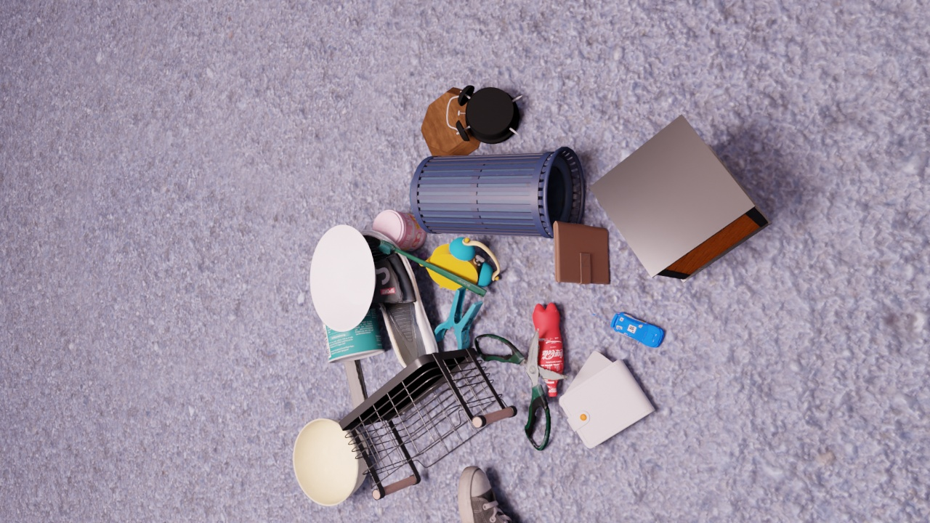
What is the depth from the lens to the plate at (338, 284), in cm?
110.2
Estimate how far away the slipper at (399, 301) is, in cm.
111.8
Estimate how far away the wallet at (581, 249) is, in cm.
96.3
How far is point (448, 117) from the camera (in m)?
1.13
